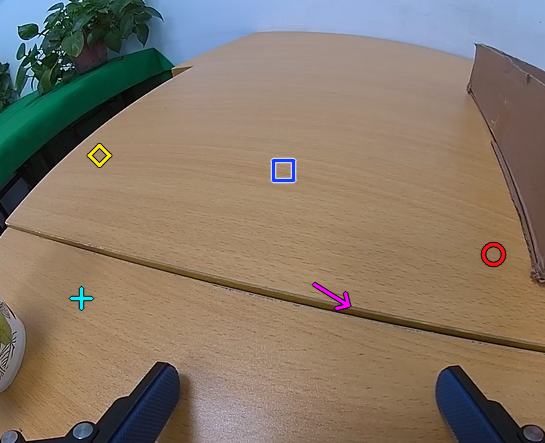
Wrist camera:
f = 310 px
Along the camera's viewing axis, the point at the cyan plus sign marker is 0.147 meters out.
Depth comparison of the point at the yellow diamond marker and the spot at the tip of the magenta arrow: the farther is the point at the yellow diamond marker.
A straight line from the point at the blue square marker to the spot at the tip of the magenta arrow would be 0.109 meters long.
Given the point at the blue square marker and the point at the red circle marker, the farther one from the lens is the point at the blue square marker.
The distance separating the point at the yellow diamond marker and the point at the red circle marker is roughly 0.337 meters.
